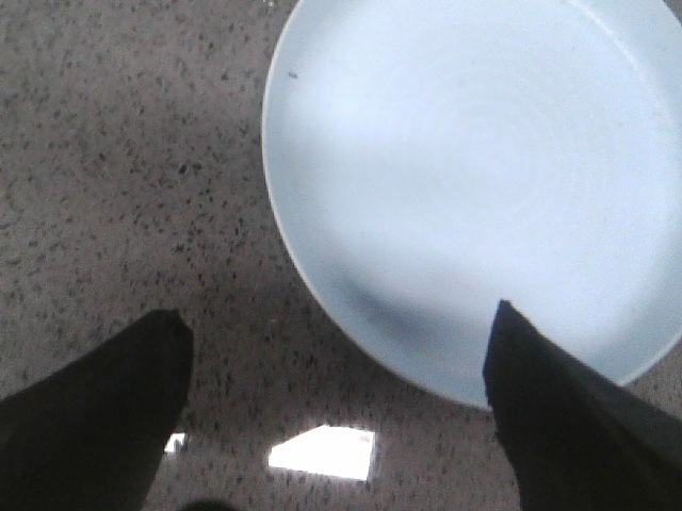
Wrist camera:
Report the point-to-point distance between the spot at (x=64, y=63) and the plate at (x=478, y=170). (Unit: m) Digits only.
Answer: 0.163
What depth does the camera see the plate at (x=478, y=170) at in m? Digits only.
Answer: 0.214
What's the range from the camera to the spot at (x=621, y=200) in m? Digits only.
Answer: 0.224
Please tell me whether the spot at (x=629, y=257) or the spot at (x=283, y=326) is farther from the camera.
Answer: spot at (x=629, y=257)
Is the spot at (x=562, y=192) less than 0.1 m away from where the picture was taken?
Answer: No
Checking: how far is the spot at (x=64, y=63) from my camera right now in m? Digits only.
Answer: 0.192
